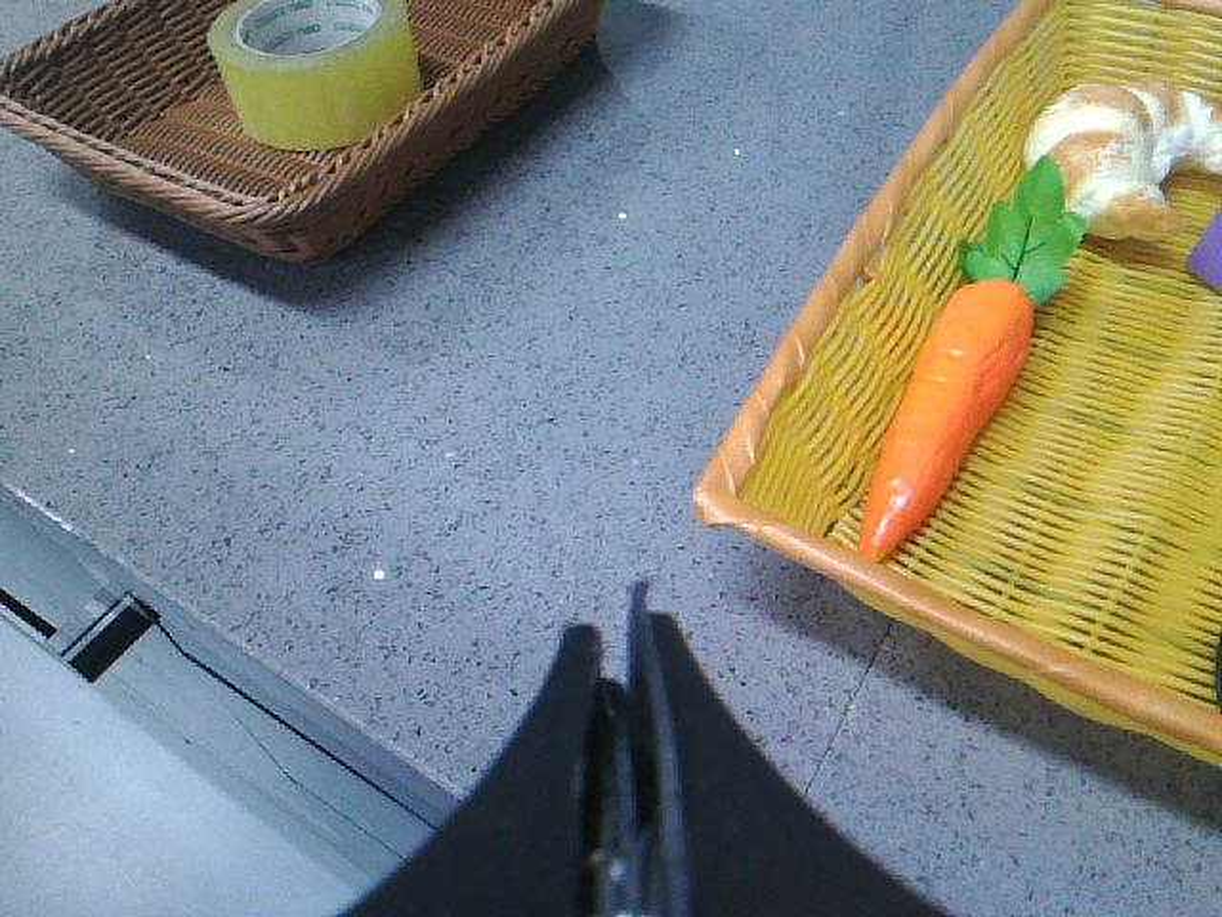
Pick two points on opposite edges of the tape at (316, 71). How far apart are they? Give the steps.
Actual size ≈ 10.6 cm
Edges: (222, 75), (419, 75)
Size in pixels = 419 - 222 = 197 px
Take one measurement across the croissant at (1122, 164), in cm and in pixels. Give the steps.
Actual size ≈ 7.3 cm
Edges: (1122, 86), (1122, 237)
Size in pixels = 237 - 86 = 151 px
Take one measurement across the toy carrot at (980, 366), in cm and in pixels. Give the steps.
Actual size ≈ 3.7 cm
Edges: (926, 341), (1013, 382)
Size in pixels = √((1013 - 926)² + (382 - 341)²) = 96 px
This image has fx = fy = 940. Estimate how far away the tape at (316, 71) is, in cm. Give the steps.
Distance = focal length · actual size / size in pixels = 940 · 10.6 / 197 = 50.6 cm
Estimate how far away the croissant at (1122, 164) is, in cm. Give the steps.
Distance = focal length · actual size / size in pixels = 940 · 7.3 / 151 = 45.4 cm
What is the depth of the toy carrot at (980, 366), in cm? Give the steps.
Distance = focal length · actual size / size in pixels = 940 · 3.7 / 96 = 36.2 cm
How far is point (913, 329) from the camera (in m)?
0.400
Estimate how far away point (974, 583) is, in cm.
34.2
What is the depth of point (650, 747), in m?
0.086
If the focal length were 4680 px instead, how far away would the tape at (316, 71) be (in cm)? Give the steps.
Distance = focal length · actual size / size in pixels = 4680 · 10.6 / 197 = 251.8 cm
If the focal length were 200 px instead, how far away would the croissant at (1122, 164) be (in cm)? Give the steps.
Distance = focal length · actual size / size in pixels = 200 · 7.3 / 151 = 9.7 cm
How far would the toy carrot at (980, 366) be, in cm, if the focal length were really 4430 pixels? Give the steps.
Distance = focal length · actual size / size in pixels = 4430 · 3.7 / 96 = 170.7 cm
